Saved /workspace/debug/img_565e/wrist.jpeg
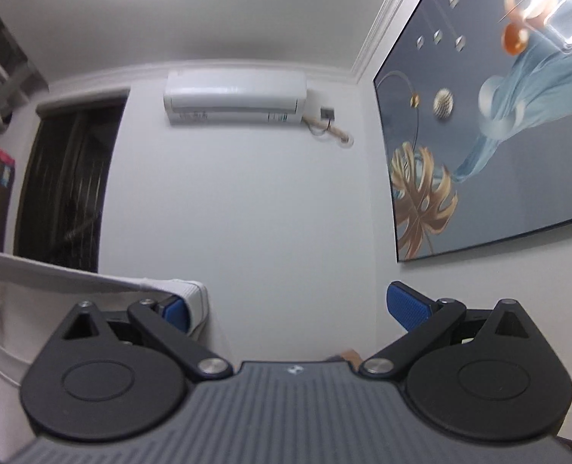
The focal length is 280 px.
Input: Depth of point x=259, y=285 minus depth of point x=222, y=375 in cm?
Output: 135.4 centimetres
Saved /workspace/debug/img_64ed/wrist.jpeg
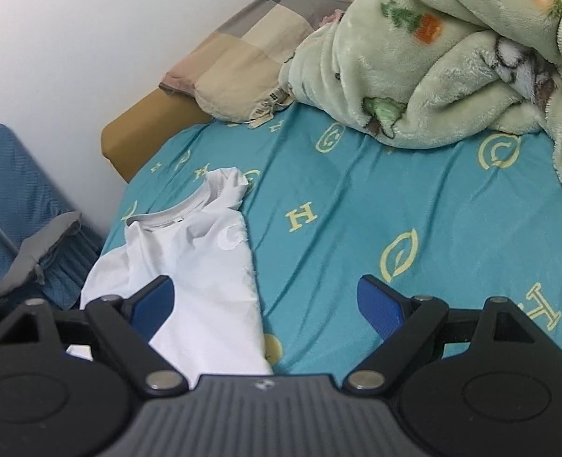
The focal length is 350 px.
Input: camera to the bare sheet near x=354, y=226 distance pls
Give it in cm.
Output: 41.3 centimetres
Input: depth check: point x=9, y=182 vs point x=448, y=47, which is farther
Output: point x=9, y=182
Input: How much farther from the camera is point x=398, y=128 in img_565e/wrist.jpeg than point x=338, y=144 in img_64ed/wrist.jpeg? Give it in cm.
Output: 57.3 centimetres
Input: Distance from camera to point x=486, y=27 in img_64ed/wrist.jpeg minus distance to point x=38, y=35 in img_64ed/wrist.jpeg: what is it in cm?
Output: -58.6 centimetres
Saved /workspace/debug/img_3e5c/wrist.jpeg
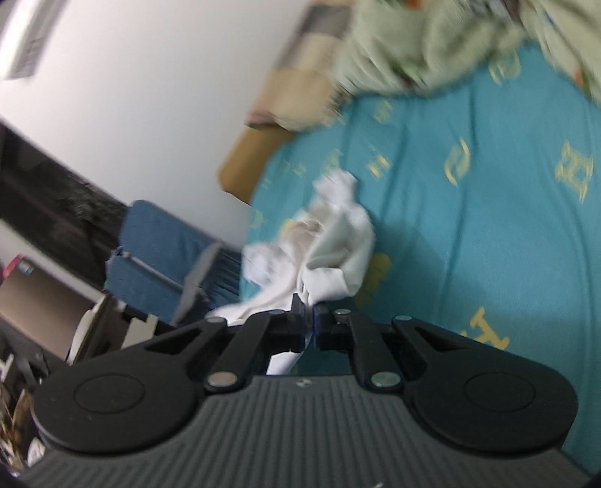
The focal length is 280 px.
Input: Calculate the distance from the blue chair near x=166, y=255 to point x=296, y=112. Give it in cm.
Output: 106.4 centimetres
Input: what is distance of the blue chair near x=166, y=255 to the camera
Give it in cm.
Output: 141.6 centimetres
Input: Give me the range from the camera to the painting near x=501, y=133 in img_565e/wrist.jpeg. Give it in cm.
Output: 55.4 centimetres
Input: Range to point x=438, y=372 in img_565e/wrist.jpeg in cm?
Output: 5.1 centimetres
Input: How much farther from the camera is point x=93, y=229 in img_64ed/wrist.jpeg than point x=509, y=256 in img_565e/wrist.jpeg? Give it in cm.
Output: 74.7 centimetres
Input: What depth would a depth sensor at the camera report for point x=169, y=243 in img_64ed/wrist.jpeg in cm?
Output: 57.4 centimetres
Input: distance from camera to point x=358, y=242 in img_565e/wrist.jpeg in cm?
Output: 150.3 centimetres
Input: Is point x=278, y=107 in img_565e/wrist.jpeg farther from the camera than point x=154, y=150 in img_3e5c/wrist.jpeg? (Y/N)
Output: Y
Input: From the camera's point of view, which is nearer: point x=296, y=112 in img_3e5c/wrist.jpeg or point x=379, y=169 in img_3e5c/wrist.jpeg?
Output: point x=379, y=169 in img_3e5c/wrist.jpeg
